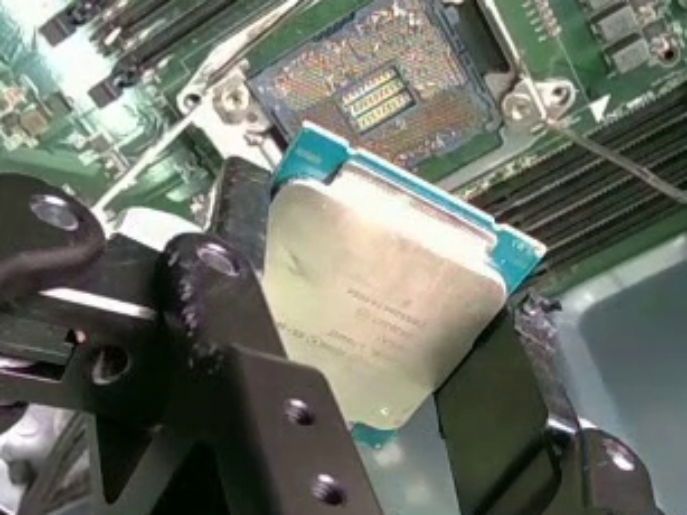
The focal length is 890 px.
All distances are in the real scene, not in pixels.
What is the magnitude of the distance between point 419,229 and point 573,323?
17.1cm

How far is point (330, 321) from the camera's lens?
147mm

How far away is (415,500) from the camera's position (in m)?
0.265

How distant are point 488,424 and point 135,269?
5.9cm

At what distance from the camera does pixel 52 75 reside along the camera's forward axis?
264 millimetres

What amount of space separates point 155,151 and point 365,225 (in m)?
0.127

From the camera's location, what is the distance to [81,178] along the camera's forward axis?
28.0 centimetres

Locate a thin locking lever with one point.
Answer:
(620, 157)

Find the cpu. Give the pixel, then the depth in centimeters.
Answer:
(381, 294), 14.4 centimeters

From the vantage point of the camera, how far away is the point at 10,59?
262 millimetres

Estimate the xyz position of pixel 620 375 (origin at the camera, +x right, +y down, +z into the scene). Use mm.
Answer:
(82, 35, 263)

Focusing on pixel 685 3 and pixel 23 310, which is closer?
pixel 23 310

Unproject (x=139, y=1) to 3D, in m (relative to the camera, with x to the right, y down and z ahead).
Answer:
(-0.057, -0.072, 0.251)

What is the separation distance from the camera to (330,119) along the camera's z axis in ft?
0.885

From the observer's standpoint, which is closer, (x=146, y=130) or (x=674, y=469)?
(x=674, y=469)

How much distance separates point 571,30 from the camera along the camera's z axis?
0.261m

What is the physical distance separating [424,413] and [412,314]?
15.6 cm

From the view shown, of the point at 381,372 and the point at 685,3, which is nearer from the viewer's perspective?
the point at 381,372

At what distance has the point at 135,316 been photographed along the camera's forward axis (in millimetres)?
107
